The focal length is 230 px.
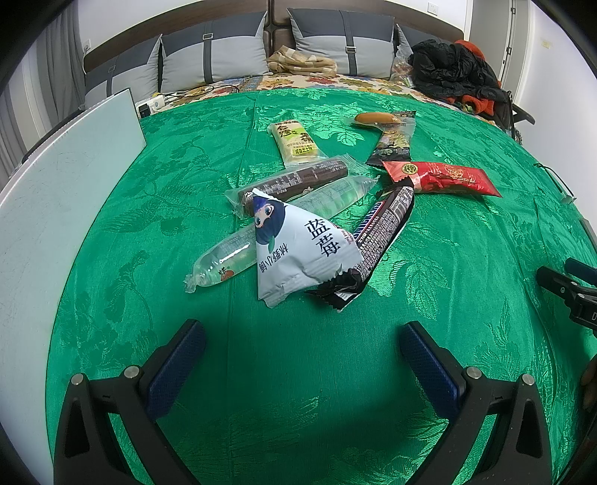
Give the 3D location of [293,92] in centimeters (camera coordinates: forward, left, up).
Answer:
(36.8, 1.5, 32.1)

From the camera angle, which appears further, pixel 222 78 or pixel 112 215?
pixel 222 78

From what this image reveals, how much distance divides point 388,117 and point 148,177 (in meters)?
0.29

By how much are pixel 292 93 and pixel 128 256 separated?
1.313 ft

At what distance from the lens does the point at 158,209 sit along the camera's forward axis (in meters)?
0.17

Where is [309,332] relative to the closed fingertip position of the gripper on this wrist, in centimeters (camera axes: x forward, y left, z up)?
(-1.8, -0.5, -0.4)

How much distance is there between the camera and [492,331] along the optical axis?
105mm

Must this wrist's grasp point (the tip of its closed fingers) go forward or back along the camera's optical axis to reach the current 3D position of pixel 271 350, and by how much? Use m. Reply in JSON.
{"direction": "back", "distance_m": 0.024}

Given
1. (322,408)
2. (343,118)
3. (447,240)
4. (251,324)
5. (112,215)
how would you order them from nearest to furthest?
(322,408) < (251,324) < (447,240) < (112,215) < (343,118)

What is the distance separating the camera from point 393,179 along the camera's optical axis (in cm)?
17.0

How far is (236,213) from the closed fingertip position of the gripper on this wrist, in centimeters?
8.6

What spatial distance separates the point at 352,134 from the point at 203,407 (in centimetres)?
29.4

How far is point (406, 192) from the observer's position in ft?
0.49

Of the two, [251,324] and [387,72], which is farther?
[387,72]

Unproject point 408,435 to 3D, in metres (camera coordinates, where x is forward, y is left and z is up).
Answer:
(0.077, -0.052, -0.088)

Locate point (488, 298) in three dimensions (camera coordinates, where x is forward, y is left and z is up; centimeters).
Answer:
(11.9, -13.1, -2.9)

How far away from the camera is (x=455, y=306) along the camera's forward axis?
118 mm

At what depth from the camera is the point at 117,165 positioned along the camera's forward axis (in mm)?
198

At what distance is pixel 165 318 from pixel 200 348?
33 mm

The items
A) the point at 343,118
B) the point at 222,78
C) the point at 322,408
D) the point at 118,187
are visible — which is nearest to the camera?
the point at 322,408

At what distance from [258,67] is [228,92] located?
36.9 cm

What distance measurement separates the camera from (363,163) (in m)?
0.20

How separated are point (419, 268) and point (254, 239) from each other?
104 mm

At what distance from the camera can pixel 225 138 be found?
243 mm

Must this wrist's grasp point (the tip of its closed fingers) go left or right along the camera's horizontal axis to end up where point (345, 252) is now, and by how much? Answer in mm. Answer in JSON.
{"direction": "right", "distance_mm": 18}

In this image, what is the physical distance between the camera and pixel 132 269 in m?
0.13
